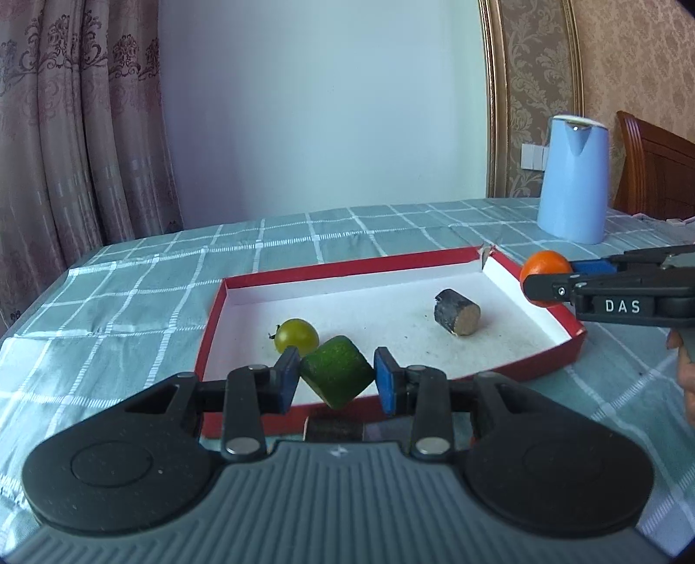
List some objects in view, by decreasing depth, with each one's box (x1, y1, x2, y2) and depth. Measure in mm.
1. light blue kettle: [537, 115, 609, 244], 468 mm
2. dark cylindrical block: [434, 289, 481, 336], 267 mm
3. green tomato: [271, 318, 319, 357], 255 mm

